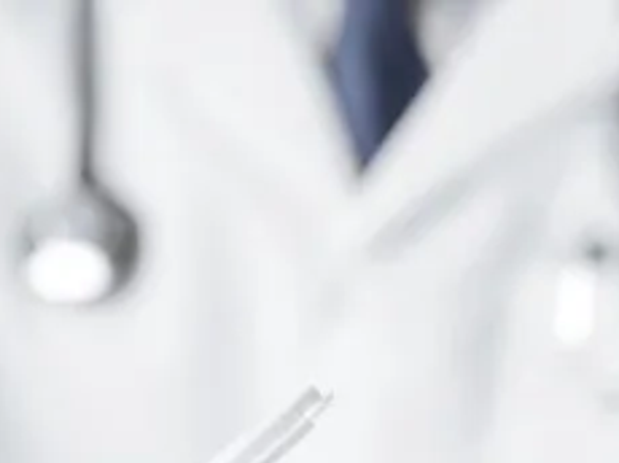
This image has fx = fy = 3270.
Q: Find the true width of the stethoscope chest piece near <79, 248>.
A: 4.2 cm
